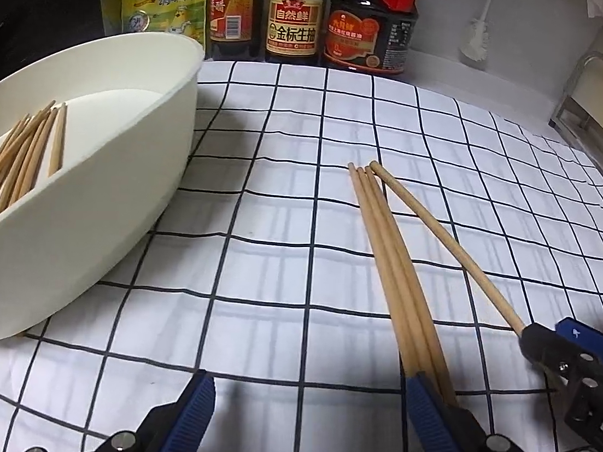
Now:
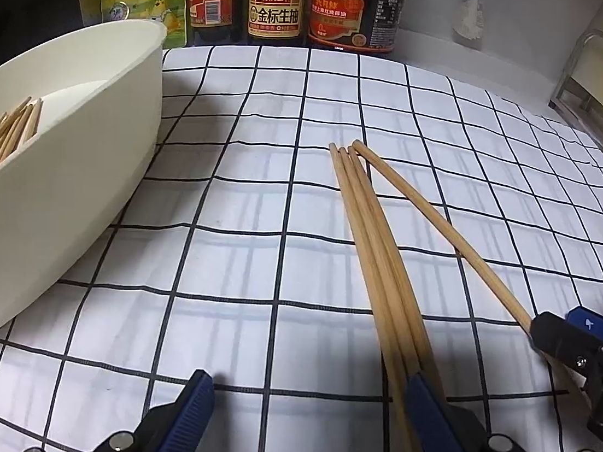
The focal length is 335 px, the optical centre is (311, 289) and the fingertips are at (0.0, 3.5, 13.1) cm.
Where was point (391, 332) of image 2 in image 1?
[407, 334]
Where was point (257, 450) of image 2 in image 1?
[294, 436]
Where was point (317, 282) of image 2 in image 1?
[342, 290]
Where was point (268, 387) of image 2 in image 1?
[302, 381]
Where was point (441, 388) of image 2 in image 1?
[450, 384]
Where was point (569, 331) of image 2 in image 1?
[555, 340]
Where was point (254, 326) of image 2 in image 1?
[288, 328]
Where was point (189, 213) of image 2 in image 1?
[224, 223]
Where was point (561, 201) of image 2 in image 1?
[558, 219]
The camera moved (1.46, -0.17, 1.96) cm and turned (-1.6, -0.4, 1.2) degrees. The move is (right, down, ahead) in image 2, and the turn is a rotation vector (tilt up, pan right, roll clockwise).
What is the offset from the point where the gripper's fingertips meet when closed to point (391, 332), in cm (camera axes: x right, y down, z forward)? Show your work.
In image 1: (407, 334)
Lens distortion: too large to triangulate
Depth ≈ 14.0 cm
Right of the camera = (x − centre x) × depth / focal length = (391 − 311) × 14.0 / 335 = 3.3 cm
Down from the camera = (y − centre y) × depth / focal length = (332 − 289) × 14.0 / 335 = 1.8 cm
From the fingertips = (right, down, depth) − fingertips = (3.3, 1.8, 14.0) − (0.0, 3.5, 13.1) = (3.3, -1.7, 0.9) cm
Would closing now pinch that exact spot? maybe
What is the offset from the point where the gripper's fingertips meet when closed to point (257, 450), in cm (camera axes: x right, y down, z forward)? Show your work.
In image 1: (294, 436)
Lens distortion: too large to triangulate
Depth ≈ 11.2 cm
Right of the camera ≈ -2.0 cm
Down from the camera ≈ 5.9 cm
From the fingertips = (right, down, depth) − fingertips = (-2.0, 5.9, 11.2) − (0.0, 3.5, 13.1) = (-2.0, 2.4, -1.9) cm
Would closing now pinch that exact spot? no
